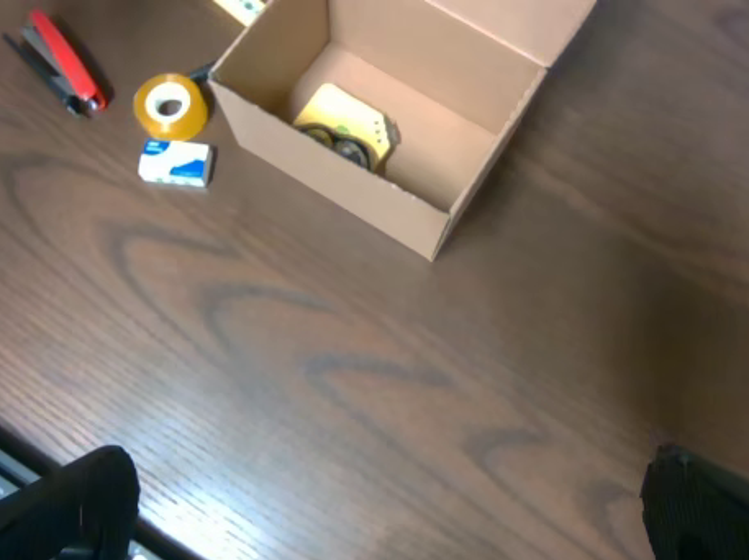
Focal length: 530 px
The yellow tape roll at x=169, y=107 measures 6 cm across.
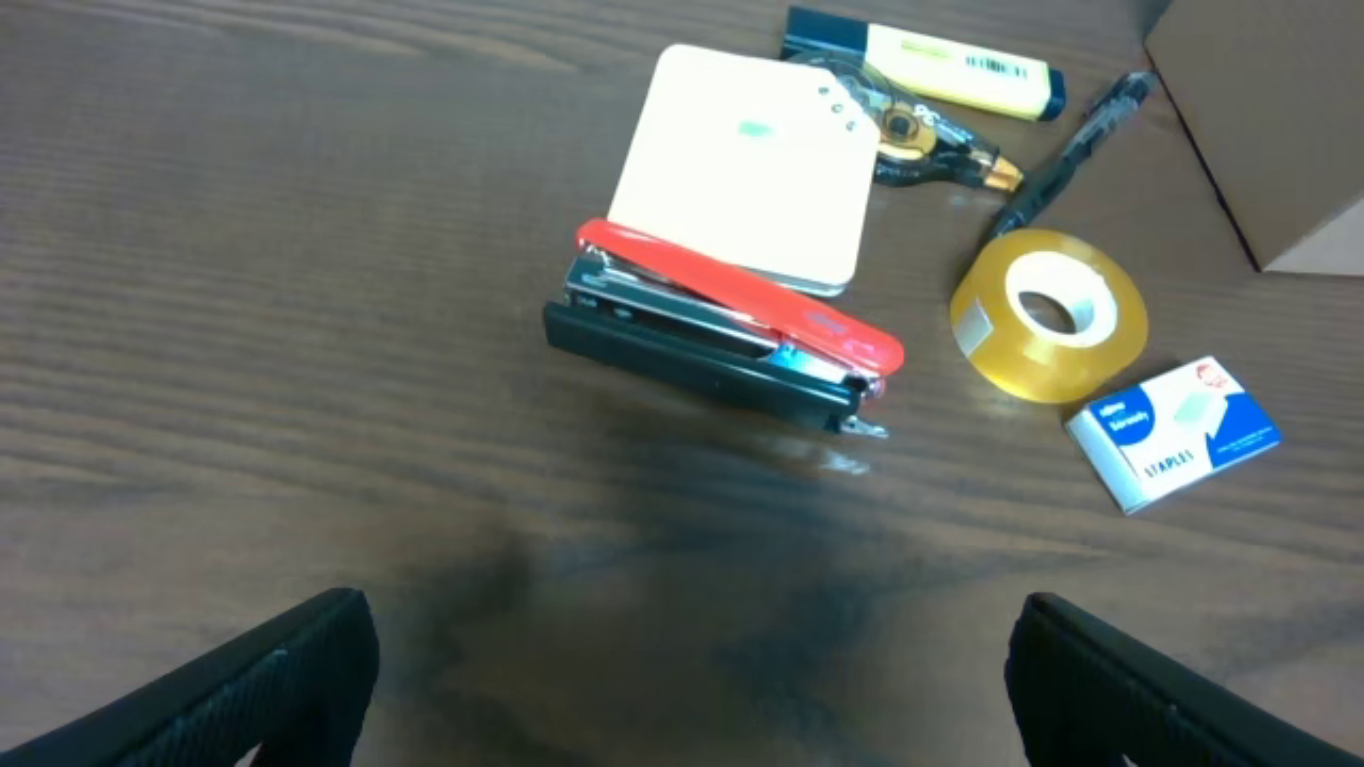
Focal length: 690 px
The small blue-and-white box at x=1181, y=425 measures 3 cm across.
